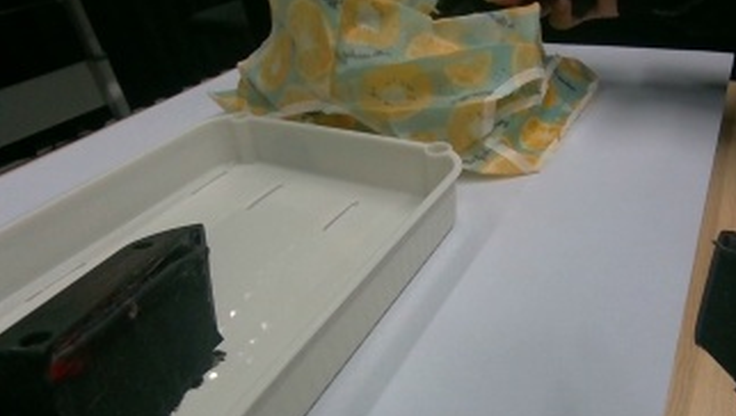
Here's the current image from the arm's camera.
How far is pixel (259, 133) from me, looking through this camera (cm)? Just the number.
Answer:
37.3
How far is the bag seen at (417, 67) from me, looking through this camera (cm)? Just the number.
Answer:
31.7
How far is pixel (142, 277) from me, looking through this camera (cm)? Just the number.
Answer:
7.4
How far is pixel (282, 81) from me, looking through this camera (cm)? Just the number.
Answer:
36.3
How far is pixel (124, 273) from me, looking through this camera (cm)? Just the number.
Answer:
7.3
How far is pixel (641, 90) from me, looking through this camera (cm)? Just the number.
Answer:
41.7
